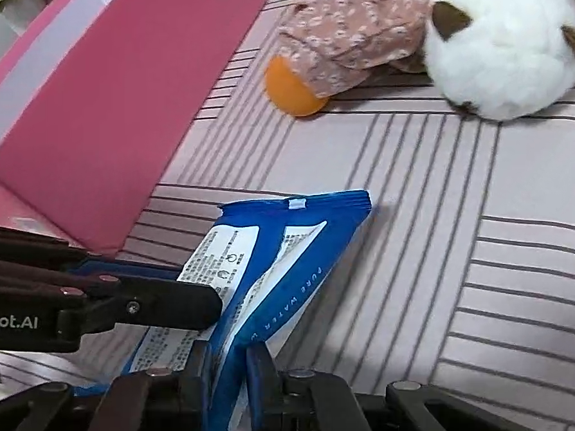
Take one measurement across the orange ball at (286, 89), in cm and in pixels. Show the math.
Real size: about 3.7 cm
Endpoints: (266, 70), (313, 114)
Size in the image = sqrt((313 - 266)^2 + (114 - 70)^2) = 64 px
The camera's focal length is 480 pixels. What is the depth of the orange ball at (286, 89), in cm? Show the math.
Depth = focal length * real size / size in the image = 480 * 3.7 / 64 = 27.8 cm
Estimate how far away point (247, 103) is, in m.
0.323
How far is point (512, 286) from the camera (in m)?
0.158
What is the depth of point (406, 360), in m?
0.169
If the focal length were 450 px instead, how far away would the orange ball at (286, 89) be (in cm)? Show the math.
Depth = focal length * real size / size in the image = 450 * 3.7 / 64 = 26.0 cm
